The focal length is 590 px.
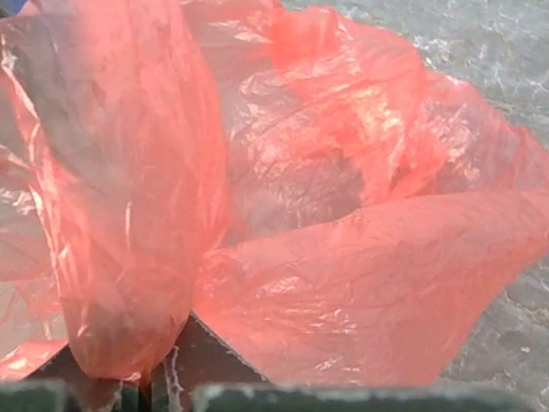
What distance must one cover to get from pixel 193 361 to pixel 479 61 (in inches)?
15.24

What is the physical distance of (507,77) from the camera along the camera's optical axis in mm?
416

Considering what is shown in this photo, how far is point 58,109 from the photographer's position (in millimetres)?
126

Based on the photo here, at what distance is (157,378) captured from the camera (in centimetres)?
7.9

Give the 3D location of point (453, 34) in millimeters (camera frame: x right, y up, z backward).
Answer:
(119, 118, -437)

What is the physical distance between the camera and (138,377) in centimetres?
7.9

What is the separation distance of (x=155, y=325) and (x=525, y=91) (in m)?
0.369

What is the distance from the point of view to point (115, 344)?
3.53 inches

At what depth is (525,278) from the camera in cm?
35.6

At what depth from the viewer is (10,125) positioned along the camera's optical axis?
0.126m

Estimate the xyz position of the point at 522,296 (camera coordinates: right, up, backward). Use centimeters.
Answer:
(13.2, -5.0, -35.2)

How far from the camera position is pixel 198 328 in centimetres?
9.9

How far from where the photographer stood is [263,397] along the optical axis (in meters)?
0.034

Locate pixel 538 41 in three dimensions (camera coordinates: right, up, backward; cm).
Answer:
(16.8, 10.8, -42.5)

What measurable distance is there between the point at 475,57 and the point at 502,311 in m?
0.175
